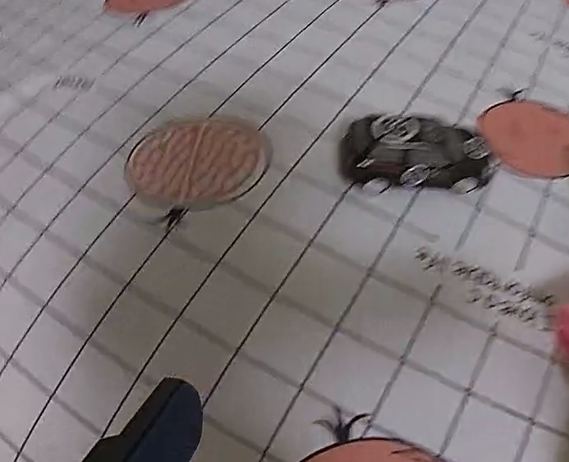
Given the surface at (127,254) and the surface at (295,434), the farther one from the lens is the surface at (127,254).
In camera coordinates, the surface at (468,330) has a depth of 19.5 centimeters.
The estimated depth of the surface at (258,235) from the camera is 22.5 centimeters.
